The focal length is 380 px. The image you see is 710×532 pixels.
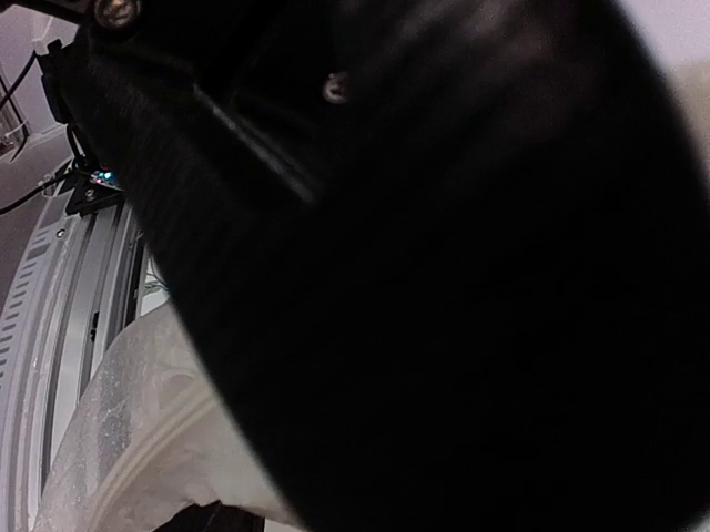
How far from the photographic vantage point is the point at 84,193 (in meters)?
0.301

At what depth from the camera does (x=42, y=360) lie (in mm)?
190

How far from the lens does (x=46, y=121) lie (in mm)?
451

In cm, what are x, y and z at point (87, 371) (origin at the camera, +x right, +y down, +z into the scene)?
(-16.7, 6.7, 18.7)

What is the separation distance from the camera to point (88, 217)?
0.941 ft

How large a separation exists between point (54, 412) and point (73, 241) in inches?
6.36

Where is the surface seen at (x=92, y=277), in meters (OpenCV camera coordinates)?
(-0.200, 0.010, 0.238)

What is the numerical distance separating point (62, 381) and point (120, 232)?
0.441ft

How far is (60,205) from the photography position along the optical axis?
1.000 ft

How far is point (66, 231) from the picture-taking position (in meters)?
0.276

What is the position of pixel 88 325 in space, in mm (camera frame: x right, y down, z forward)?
(-183, 42, 210)

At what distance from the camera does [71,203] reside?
298 millimetres

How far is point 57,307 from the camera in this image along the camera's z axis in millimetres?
220

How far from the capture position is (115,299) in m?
0.224
